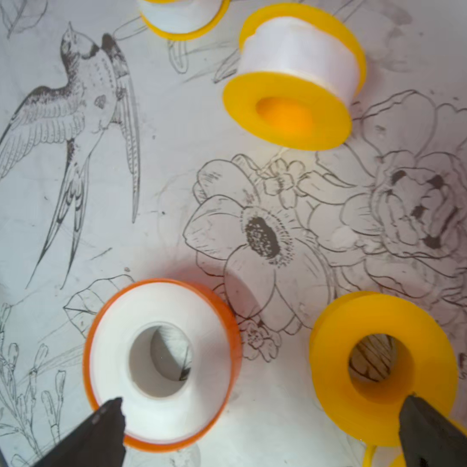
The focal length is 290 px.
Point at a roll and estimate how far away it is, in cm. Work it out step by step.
Pixel: (288, 93)
Edges: (240, 60), (357, 92)
Size in pixels = √((357 − 240)² + (92 − 60)²) = 121 px
Real size ≈ 5.0 cm
Depth = focal length × real size / size in pixels = 290 × 5.0 / 121 = 12.0 cm
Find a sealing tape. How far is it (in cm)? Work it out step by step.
Pixel: (172, 411)
Edges: (85, 350), (234, 381)
Size in pixels = √((234 − 85)² + (381 − 350)²) = 152 px
Real size ≈ 7.1 cm
Depth = focal length × real size / size in pixels = 290 × 7.1 / 152 = 13.5 cm
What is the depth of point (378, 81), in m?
0.156
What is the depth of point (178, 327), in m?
0.134
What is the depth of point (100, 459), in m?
0.083
